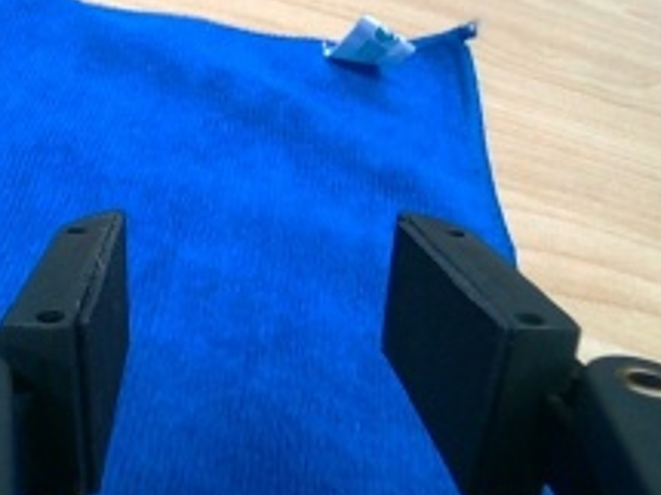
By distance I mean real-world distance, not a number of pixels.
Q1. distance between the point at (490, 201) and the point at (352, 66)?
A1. 72 mm

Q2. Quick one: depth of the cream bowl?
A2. cream bowl not visible

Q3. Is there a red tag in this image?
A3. no

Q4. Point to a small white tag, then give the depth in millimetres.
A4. (370, 44), 241 mm

